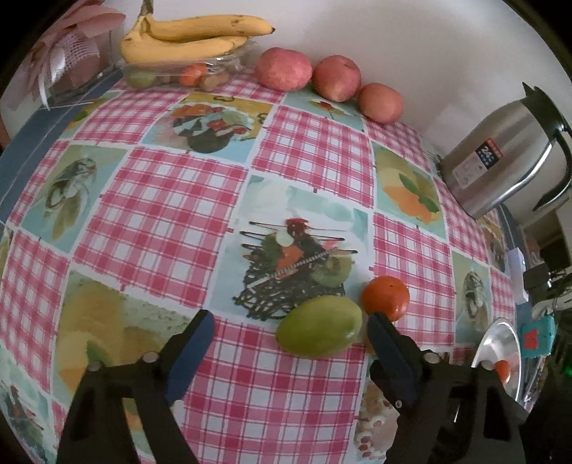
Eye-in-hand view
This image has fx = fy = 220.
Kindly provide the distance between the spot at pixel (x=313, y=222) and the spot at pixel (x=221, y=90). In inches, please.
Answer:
The straight-line distance between the spot at pixel (x=313, y=222) and the spot at pixel (x=221, y=90) is 8.8 inches.
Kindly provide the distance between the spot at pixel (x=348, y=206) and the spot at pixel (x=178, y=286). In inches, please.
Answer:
The straight-line distance between the spot at pixel (x=348, y=206) and the spot at pixel (x=178, y=286) is 6.2 inches.
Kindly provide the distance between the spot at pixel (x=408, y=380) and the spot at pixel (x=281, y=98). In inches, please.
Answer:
The straight-line distance between the spot at pixel (x=408, y=380) and the spot at pixel (x=281, y=98) is 12.3 inches.
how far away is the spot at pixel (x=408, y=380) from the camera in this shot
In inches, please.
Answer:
Along the camera's viewing axis, the spot at pixel (x=408, y=380) is 2.5 inches out.
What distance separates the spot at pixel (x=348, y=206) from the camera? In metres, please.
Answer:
The camera is separated from the spot at pixel (x=348, y=206) by 0.195 metres.
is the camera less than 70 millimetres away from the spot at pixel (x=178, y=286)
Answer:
no
